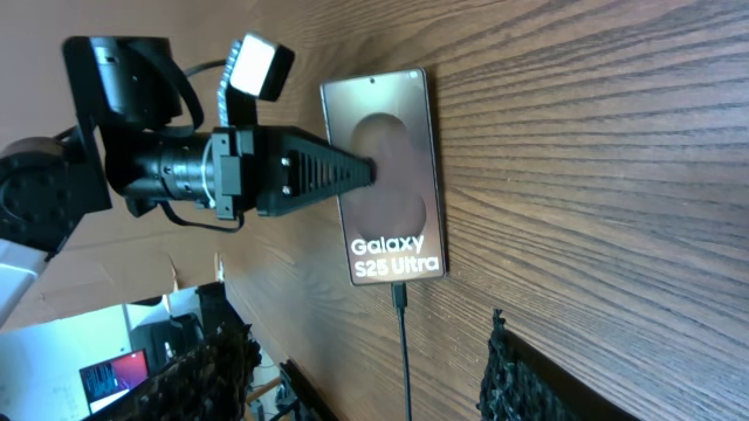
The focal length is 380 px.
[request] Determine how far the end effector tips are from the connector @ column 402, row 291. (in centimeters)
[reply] About 23.7 centimeters straight-line.
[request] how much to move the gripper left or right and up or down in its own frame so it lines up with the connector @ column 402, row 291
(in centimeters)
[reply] Move the gripper 2.5 centimeters to the right and 13.0 centimeters down.
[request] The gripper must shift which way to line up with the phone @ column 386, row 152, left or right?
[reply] The phone @ column 386, row 152? right.
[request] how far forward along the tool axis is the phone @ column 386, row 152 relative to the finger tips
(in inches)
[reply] Approx. 8.3 inches.
